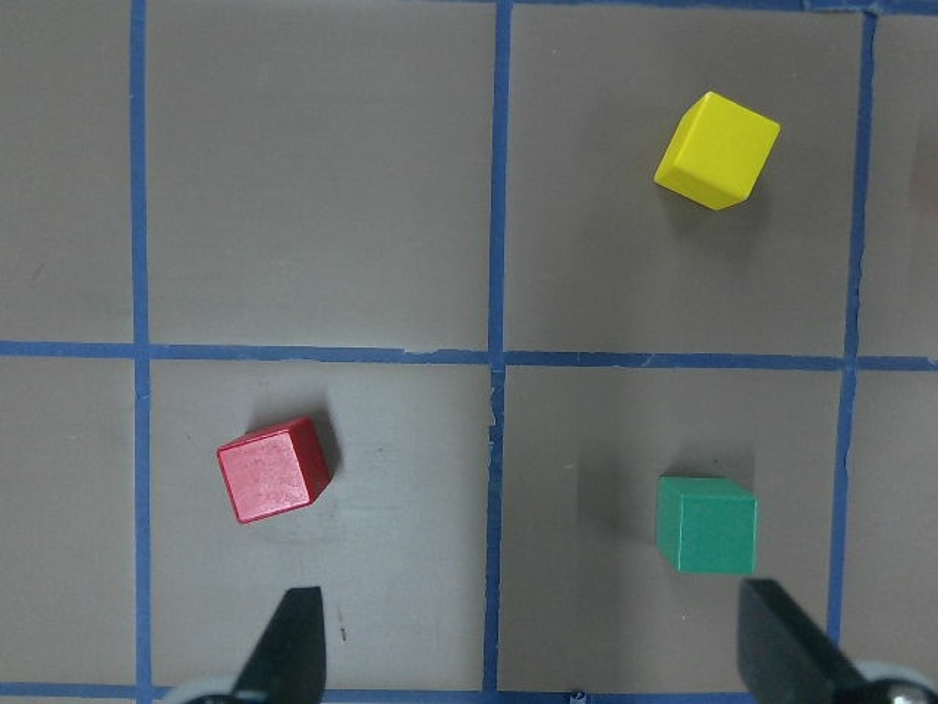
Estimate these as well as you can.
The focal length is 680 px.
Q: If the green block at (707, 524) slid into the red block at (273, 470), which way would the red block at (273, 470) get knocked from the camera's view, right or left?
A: left
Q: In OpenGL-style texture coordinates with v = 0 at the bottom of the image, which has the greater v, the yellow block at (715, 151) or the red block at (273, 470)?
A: the yellow block
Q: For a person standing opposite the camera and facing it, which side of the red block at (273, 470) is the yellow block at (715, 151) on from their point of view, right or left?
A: left
